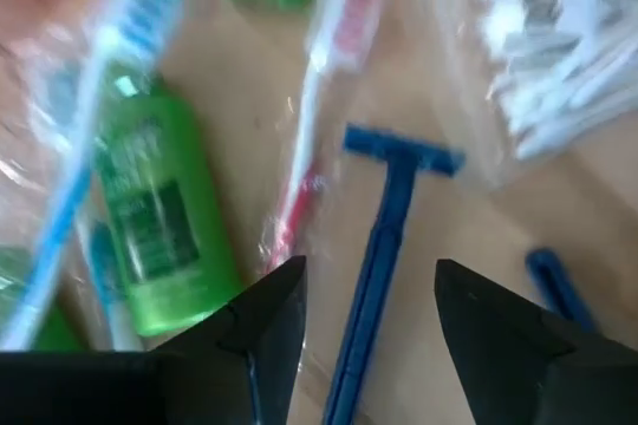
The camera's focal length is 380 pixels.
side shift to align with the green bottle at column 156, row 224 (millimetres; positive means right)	-70
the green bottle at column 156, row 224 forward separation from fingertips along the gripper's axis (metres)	0.020
